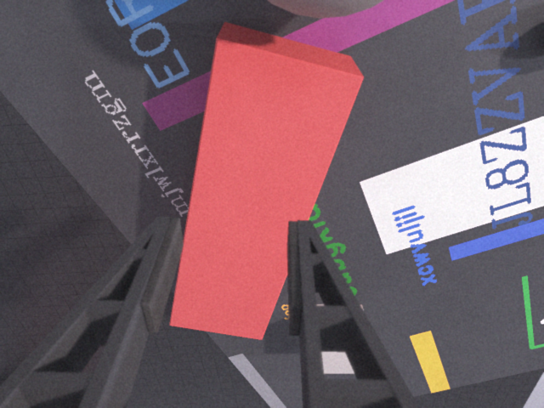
Operator: Robot hand: nearer to the point at column 207, row 59 or to the block at column 257, row 173? Reply in plain English.
Robot: It's the block at column 257, row 173.
Operator: how far left or right do the fingers have to go to be in line with the point at column 314, row 172
Round it. Reply in plain English.
Robot: Around 3 cm right.
Operator: What is the distance between the camera and the point at column 314, row 172? Round it. Reply in plain English.
Robot: About 17 cm.
